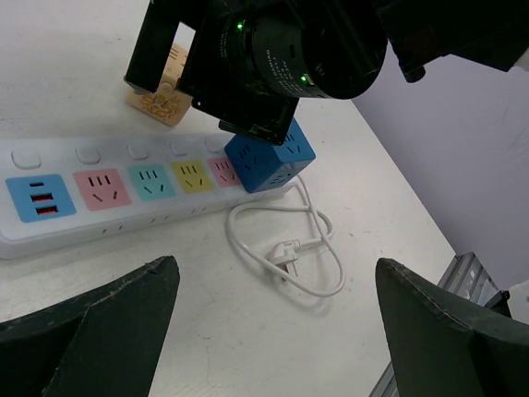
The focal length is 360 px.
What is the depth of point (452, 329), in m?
0.078
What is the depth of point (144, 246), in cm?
31.2
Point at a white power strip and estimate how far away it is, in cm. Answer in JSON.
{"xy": [120, 185], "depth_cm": 29.0}
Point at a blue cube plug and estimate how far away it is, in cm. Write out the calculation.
Position in the image: (265, 166)
Edge pixels: (236, 172), (304, 137)
Apparent size = sqrt((304 - 236)^2 + (172 - 137)^2) = 76 px
Real size: about 8.0 cm
Depth = focal length * real size / apparent size = 360 * 8.0 / 76 = 37.9 cm
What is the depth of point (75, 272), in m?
0.267
